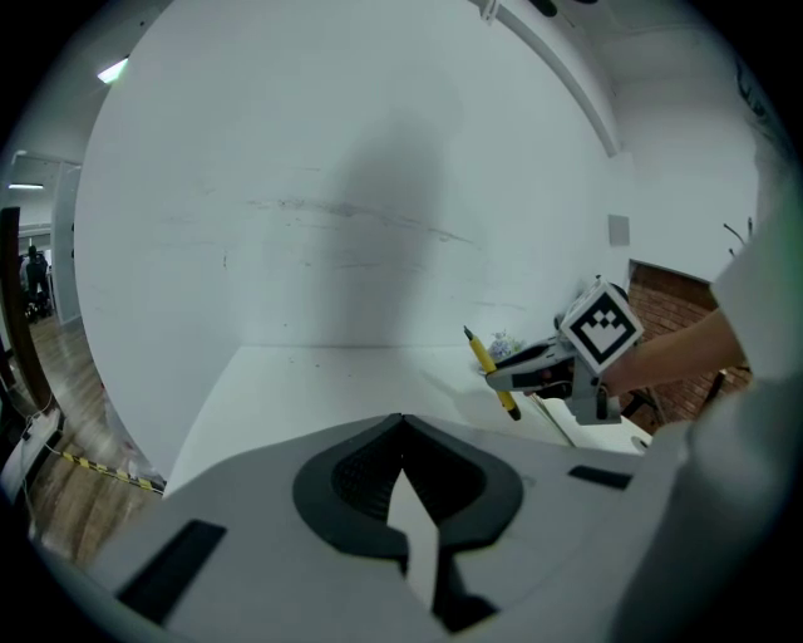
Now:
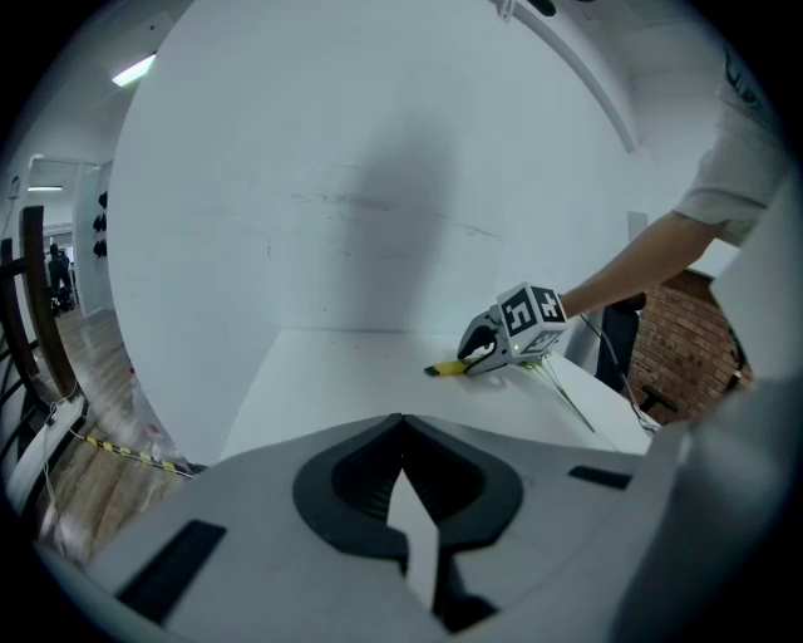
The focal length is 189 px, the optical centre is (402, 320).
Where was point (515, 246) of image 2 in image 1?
[493, 253]
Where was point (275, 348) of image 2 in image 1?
[233, 365]
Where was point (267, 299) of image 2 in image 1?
[228, 312]
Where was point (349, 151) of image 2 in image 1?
[313, 153]
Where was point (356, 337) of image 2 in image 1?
[322, 352]
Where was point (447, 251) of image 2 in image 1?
[419, 259]
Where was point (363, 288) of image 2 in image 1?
[328, 299]
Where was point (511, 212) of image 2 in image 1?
[489, 218]
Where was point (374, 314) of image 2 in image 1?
[341, 327]
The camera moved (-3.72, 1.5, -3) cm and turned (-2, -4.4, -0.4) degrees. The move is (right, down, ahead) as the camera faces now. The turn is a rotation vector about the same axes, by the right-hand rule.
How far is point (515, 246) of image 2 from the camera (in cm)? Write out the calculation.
In image 1: (493, 253)
Lens distortion: too large to triangulate
Depth ≈ 49.4 cm
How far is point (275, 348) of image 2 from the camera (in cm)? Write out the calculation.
In image 1: (233, 365)
Lens distortion: too large to triangulate
Depth ≈ 32.3 cm
